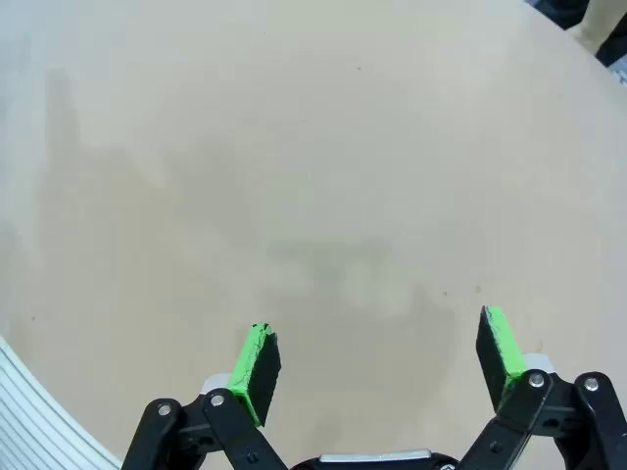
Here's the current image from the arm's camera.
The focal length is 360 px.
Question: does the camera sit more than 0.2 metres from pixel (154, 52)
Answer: yep

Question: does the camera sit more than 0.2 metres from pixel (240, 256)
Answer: yep

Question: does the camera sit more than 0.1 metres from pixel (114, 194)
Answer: yep

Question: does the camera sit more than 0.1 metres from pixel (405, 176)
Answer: yep

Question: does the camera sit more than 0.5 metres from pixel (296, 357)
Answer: nope

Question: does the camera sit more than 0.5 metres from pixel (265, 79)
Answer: nope

